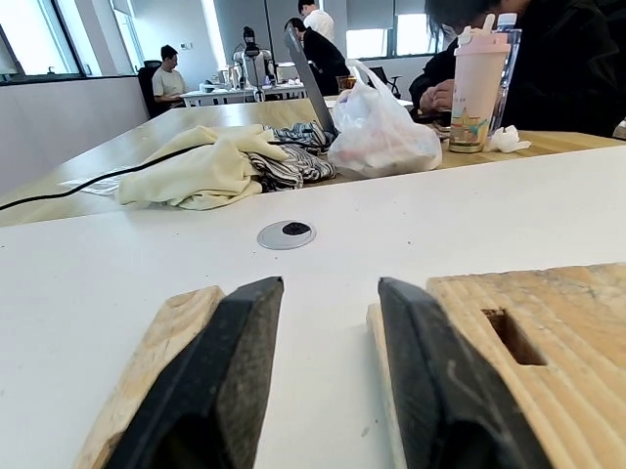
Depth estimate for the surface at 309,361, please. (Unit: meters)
0.160 meters
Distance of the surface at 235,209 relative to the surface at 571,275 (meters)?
0.293 meters
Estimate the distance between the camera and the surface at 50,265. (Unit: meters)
0.255 meters
